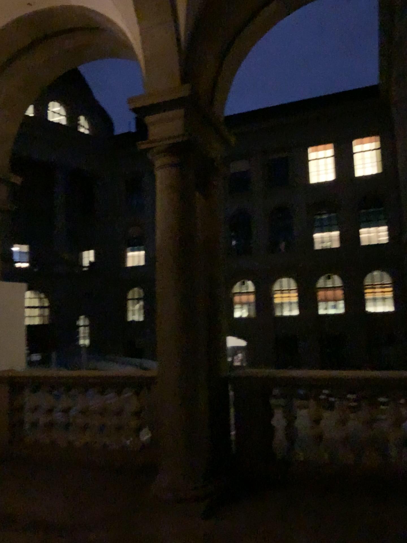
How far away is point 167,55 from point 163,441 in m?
3.41

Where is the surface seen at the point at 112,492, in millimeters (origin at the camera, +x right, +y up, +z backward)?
(-805, -2019, -4047)

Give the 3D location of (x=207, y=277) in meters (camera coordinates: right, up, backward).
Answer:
(0.05, -0.12, -4.44)

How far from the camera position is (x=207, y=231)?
4.50 metres

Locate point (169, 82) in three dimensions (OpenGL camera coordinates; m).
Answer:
(-0.30, 1.64, -4.06)

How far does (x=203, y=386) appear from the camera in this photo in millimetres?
4180

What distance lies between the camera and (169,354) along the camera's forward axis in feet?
12.5

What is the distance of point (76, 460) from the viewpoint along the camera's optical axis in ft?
16.4

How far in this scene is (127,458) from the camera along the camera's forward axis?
496 cm

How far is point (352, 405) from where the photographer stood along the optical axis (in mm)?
4020

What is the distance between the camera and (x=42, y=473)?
15.2 feet

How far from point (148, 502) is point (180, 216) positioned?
240 centimetres

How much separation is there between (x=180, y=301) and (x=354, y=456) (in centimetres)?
204

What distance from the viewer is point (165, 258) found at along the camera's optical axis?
3896 mm

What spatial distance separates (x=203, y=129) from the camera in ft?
14.4
